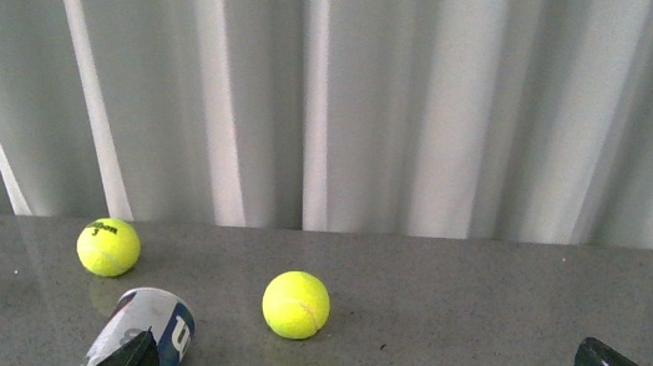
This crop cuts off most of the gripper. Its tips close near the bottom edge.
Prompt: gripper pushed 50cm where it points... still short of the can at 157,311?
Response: No

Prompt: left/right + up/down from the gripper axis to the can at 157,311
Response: 14.8cm to the left and 20.4cm down.

